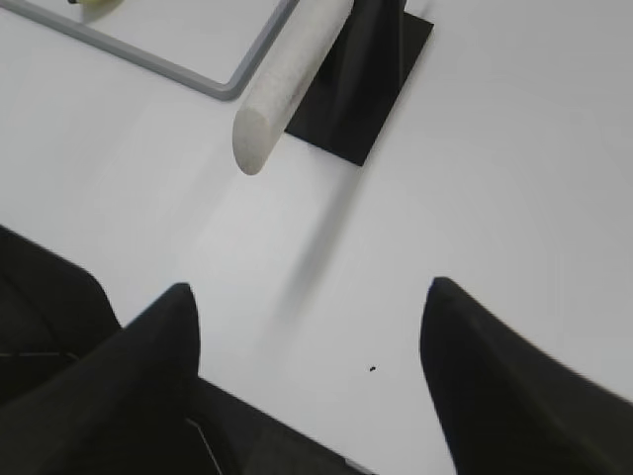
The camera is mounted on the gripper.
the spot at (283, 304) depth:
0.330m.
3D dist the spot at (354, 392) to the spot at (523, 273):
0.147m.
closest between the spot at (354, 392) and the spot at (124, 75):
The spot at (354, 392).
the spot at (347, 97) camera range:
0.353m.
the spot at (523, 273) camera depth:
0.347m.
